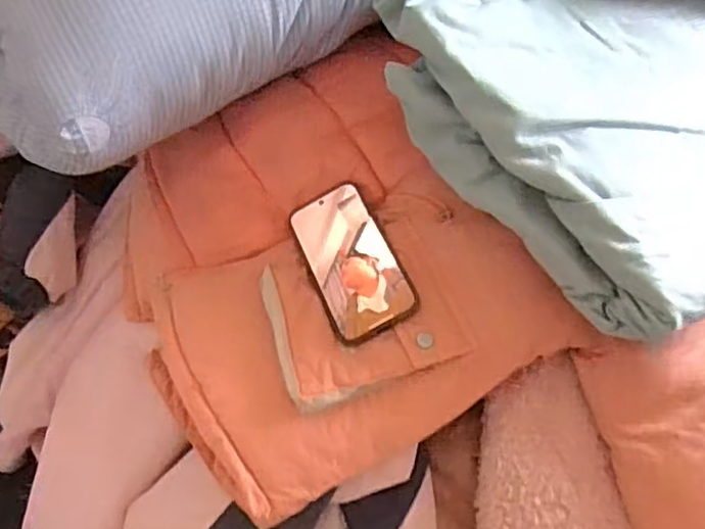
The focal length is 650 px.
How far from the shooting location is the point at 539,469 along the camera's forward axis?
1.619 feet

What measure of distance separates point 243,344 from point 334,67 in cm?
27.7

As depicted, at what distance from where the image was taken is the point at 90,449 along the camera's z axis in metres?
0.580

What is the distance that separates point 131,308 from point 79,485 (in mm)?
162

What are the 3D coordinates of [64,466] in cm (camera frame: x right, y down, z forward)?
(-25.9, 18.1, 58.0)

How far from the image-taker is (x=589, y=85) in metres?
0.499

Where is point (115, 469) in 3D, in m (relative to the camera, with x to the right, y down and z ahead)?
(-0.209, 0.181, 0.569)

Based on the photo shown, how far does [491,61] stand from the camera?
1.561 feet

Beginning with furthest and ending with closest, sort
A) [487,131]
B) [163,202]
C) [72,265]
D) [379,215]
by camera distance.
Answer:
[72,265], [163,202], [379,215], [487,131]

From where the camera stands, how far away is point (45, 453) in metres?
0.590

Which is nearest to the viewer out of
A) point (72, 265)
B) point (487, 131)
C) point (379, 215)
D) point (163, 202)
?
point (487, 131)

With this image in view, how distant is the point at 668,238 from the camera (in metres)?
0.454

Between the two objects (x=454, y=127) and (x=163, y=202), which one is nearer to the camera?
(x=454, y=127)

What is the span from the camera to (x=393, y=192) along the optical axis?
22.25 inches

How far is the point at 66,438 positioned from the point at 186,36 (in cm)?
37.1

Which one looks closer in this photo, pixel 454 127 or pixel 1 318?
pixel 454 127

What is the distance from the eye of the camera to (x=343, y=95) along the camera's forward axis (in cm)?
60.4

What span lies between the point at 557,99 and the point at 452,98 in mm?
77

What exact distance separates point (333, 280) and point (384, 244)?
0.053 meters

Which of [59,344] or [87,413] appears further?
[59,344]

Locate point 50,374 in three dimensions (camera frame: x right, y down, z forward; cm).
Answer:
(-30.5, 11.1, 65.2)

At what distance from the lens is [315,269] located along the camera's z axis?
56.0 centimetres

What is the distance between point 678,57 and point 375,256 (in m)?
0.307
